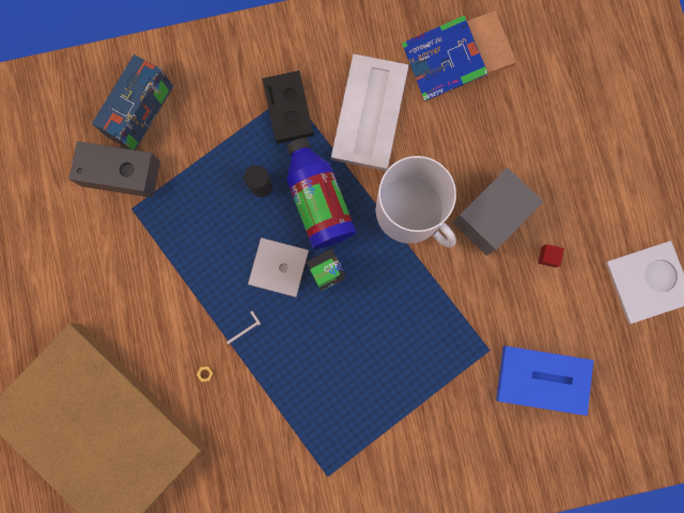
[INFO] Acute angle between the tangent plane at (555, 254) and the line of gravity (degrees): 90°
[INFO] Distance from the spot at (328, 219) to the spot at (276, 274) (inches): 4.4 inches
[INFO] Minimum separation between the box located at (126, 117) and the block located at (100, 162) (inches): 0.3 inches
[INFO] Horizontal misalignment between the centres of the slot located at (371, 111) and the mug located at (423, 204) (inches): 5.7 inches
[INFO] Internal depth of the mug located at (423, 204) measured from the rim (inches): 4.1 inches
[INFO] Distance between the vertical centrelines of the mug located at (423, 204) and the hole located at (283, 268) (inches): 7.5 inches
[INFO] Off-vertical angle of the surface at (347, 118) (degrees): 90°
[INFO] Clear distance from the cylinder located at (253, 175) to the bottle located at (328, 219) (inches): 0.9 inches
